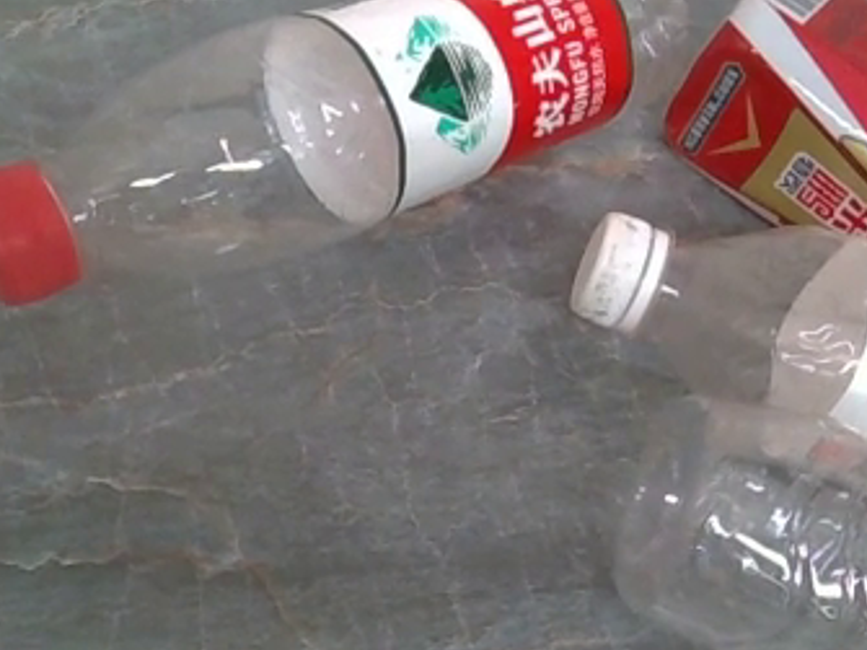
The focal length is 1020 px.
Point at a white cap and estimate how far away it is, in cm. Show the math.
Position in the image: (625, 255)
Endpoints: (602, 326), (638, 218)
Apparent span = sqrt((638 - 602)**2 + (326 - 218)**2) = 114 px
True span ~ 3.2 cm
Distance = focal length * true span / apparent span = 1020 * 3.2 / 114 = 28.6 cm
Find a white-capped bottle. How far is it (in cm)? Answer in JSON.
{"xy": [808, 319], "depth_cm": 27.0}
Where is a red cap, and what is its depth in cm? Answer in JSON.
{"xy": [11, 213], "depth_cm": 22.9}
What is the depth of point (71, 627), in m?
0.233
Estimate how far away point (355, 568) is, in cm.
25.9
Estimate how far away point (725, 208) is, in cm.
36.3
